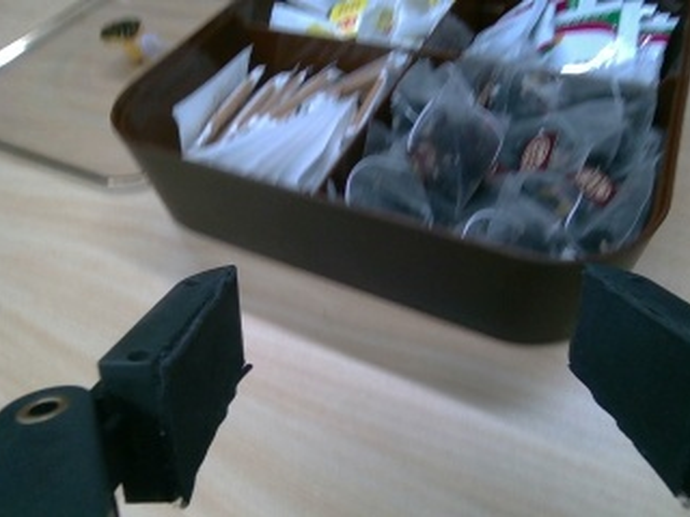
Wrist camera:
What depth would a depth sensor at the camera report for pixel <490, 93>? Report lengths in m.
0.226 metres
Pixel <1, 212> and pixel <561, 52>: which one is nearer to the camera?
pixel <561, 52>
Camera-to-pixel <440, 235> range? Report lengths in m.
0.164 metres
